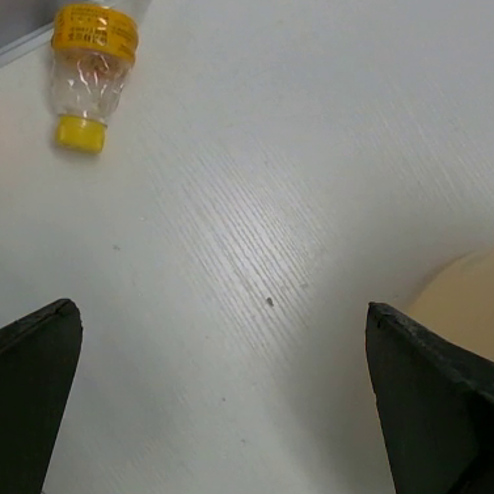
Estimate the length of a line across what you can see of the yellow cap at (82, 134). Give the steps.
Physical size ≈ 3.1 cm
Opposite edges: (56, 129), (104, 138)
Size in pixels = sqrt((104 - 56)^2 + (138 - 129)^2) = 49 px
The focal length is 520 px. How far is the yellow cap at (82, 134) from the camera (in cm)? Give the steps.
Depth = focal length * physical size / size in pixels = 520 * 3.1 / 49 = 32.9 cm
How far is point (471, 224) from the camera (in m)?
0.421
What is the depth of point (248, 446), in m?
0.377
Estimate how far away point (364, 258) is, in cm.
40.3
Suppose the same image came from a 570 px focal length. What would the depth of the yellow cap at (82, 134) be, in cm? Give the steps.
Depth = focal length * physical size / size in pixels = 570 * 3.1 / 49 = 36.1 cm
